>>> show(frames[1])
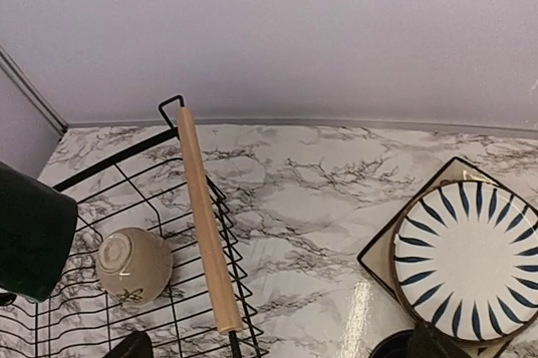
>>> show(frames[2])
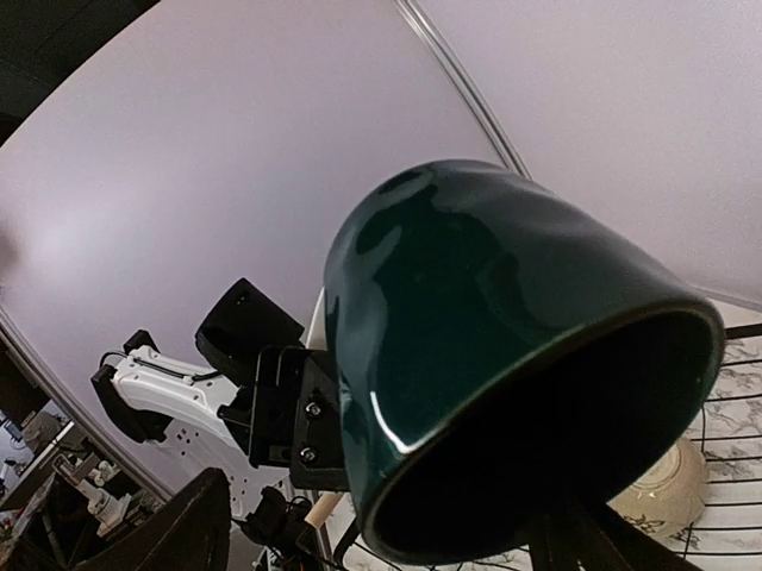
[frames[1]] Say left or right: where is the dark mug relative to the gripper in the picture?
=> Left.
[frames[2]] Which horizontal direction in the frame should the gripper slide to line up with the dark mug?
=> Right.
